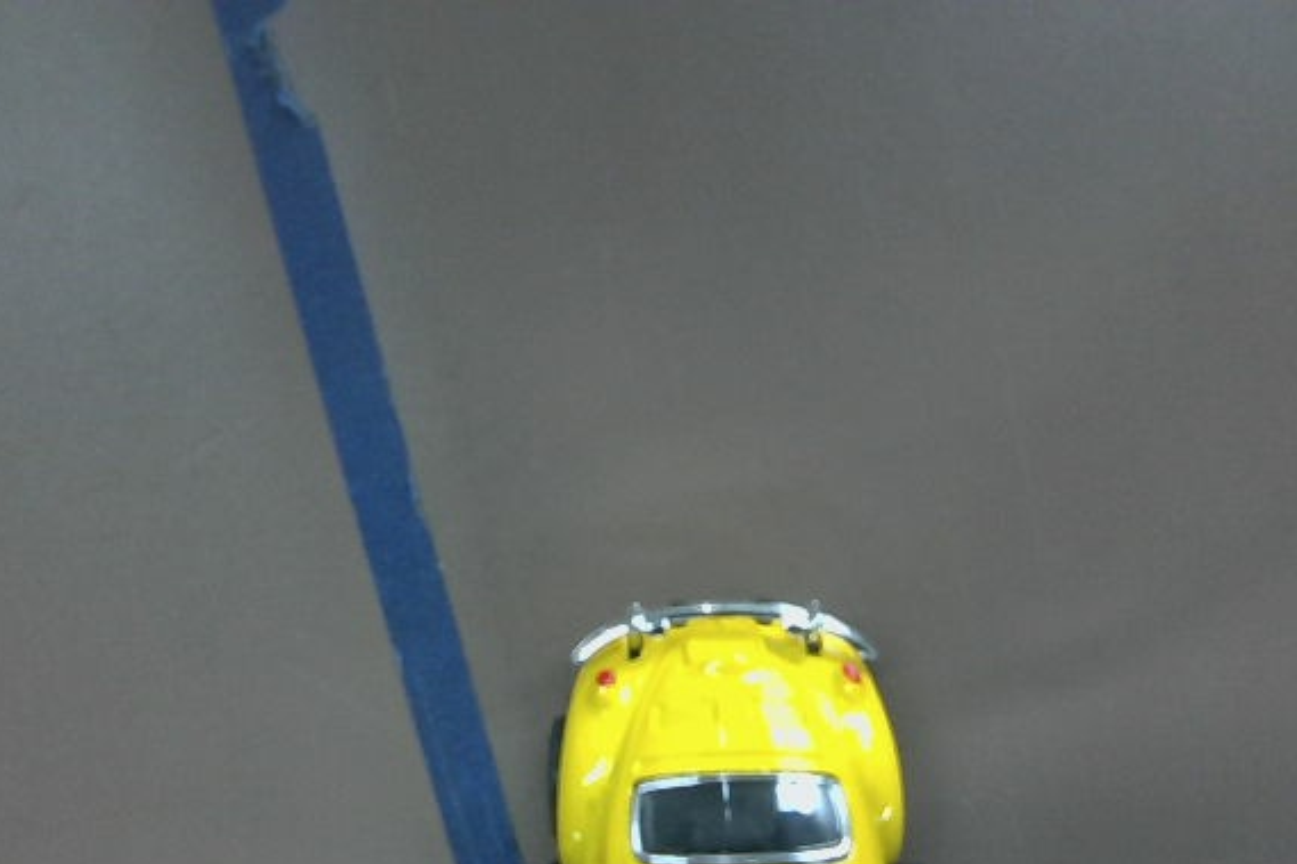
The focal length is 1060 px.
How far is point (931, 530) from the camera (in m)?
0.16
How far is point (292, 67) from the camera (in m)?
0.15
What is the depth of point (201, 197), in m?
0.15
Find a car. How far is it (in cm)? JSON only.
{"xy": [730, 810], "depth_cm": 13.5}
